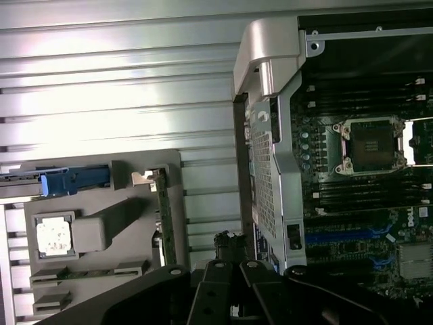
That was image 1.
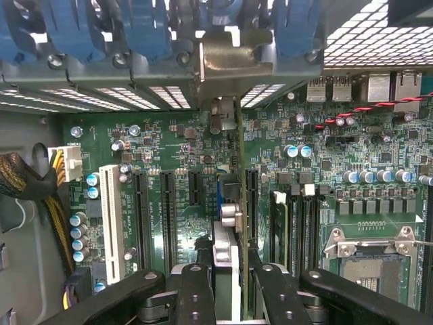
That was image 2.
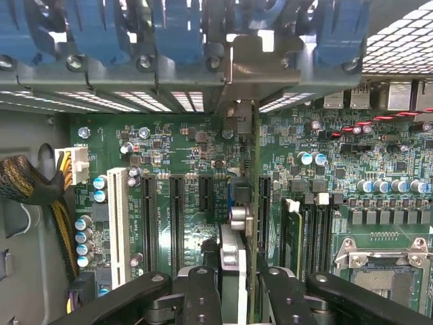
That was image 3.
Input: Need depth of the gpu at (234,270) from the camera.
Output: 11.6 cm
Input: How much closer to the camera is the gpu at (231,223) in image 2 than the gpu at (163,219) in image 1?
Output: 15.2 cm
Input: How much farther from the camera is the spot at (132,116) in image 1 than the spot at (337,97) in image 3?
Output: 19.2 cm
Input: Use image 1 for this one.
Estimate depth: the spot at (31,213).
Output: 36.0 cm
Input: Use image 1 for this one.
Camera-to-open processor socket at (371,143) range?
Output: 35.2 cm
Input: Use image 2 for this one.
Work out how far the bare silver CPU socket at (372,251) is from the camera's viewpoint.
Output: 20.7 cm
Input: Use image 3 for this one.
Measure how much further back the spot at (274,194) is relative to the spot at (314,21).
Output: 12.5 cm
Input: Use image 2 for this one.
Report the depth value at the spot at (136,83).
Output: 9.1 cm
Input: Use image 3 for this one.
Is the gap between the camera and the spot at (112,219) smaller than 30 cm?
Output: yes
